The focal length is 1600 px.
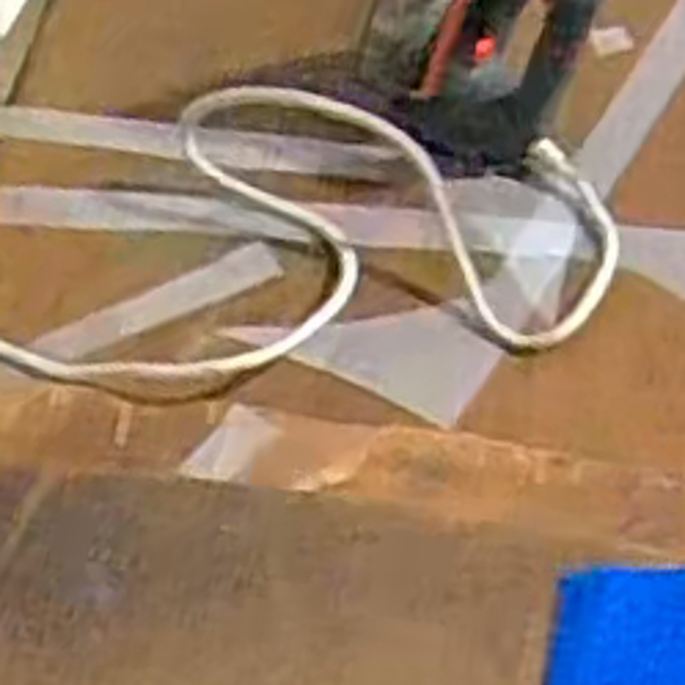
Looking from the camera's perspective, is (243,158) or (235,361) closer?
(235,361)

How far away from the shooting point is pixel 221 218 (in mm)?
891

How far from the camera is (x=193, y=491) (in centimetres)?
77.0

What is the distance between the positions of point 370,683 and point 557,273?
256 millimetres

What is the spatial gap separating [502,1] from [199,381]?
0.848ft

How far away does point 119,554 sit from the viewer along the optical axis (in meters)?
0.759

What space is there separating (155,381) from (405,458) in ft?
0.442

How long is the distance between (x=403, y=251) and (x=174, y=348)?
0.470ft

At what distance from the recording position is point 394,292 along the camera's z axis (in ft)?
2.813

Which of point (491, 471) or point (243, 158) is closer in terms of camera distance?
point (491, 471)

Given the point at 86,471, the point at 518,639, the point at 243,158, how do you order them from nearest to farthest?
the point at 518,639 < the point at 86,471 < the point at 243,158

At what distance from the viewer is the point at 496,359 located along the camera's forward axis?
826 millimetres

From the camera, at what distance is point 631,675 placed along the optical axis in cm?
69.3

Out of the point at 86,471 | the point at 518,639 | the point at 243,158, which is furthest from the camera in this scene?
the point at 243,158

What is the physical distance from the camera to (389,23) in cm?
91.3

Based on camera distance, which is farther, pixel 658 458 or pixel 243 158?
pixel 243 158

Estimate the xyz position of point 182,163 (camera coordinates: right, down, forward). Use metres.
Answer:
(-0.089, -0.101, 0.905)

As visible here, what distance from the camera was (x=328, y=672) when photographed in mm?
713

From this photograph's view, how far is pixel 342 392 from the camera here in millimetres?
809

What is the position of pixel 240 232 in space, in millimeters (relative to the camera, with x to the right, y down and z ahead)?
(-56, -61, 887)

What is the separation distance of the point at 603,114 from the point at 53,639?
503mm

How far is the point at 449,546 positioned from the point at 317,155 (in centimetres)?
27.1

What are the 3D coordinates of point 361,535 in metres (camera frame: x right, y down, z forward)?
(0.009, 0.089, 0.751)
